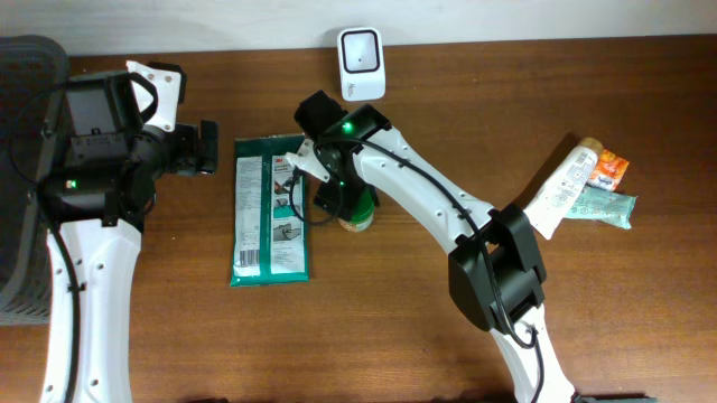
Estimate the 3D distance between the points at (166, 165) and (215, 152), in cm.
7.1
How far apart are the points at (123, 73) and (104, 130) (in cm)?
6.3
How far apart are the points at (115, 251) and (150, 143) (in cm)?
16.7
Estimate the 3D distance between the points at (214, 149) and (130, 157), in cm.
15.2
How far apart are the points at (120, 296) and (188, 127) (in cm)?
24.3
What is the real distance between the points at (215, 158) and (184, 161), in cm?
3.9
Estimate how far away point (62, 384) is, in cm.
39.1
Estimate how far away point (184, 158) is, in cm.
62.6
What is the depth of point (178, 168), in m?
0.631
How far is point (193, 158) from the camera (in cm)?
62.6
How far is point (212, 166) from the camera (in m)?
0.652
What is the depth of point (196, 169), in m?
0.636
